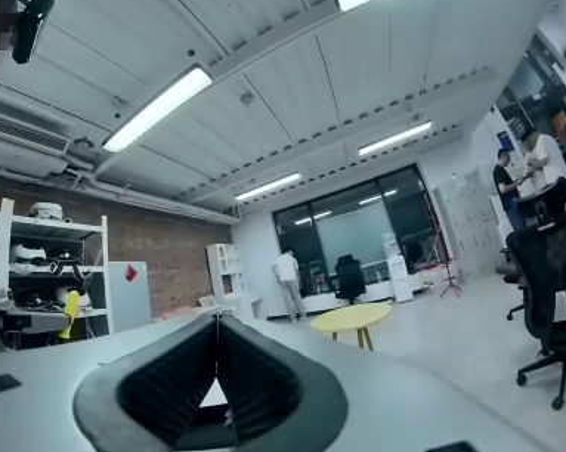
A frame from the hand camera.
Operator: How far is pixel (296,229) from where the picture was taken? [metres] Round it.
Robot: About 5.6 metres.
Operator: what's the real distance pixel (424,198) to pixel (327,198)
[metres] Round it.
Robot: About 2.2 metres.
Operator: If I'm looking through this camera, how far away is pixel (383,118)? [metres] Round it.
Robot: About 3.1 metres.
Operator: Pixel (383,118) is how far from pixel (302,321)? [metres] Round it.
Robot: About 4.0 metres.
